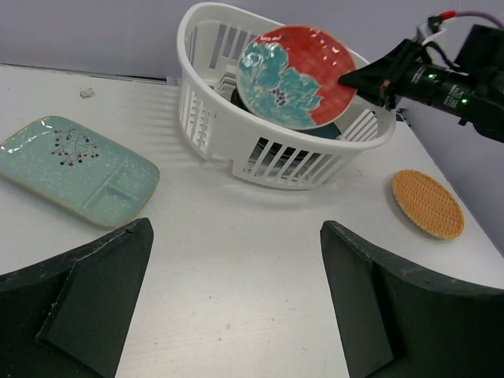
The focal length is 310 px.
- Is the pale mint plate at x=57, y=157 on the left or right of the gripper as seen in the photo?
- left
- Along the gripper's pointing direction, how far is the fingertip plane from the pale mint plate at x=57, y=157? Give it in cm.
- about 25.0 cm
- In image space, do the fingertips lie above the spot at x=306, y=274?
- yes
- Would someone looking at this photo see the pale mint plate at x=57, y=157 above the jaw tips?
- yes
